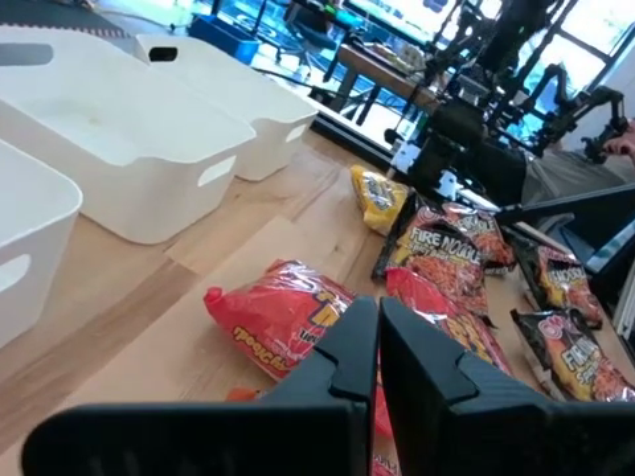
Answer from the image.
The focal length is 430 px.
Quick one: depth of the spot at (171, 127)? 0.434 meters
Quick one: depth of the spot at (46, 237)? 0.201 meters
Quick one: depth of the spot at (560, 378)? 0.414 meters
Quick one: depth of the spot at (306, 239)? 0.453 meters
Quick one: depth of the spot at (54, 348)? 0.241 meters
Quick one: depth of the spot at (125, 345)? 0.260 meters
